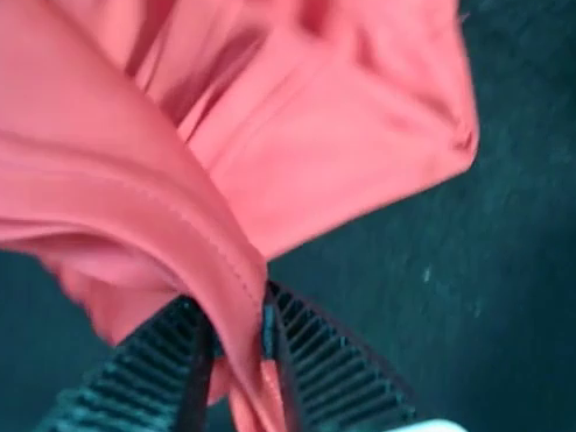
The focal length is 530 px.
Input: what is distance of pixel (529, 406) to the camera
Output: 23.7 cm
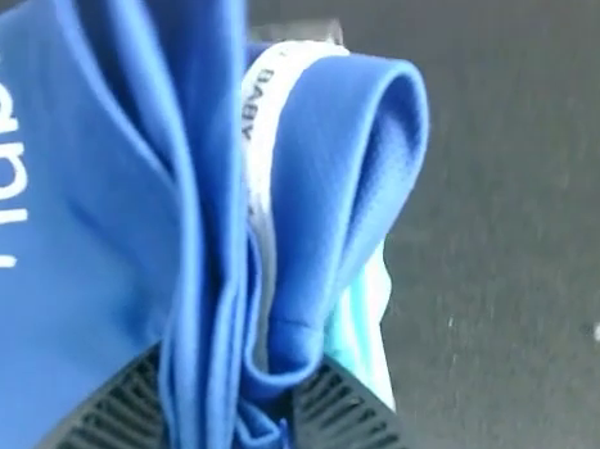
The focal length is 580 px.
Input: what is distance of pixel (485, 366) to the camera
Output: 23.0 cm
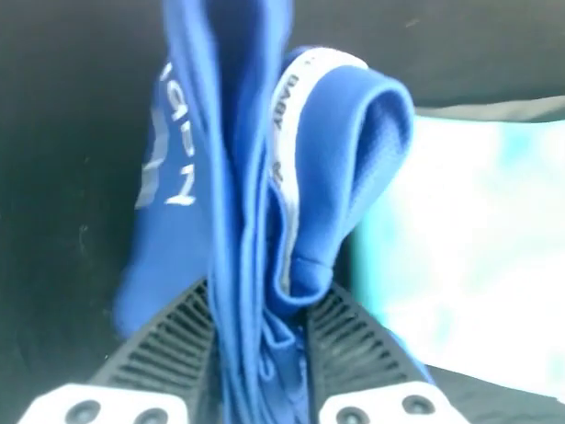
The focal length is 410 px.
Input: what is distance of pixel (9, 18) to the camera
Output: 25.6 cm
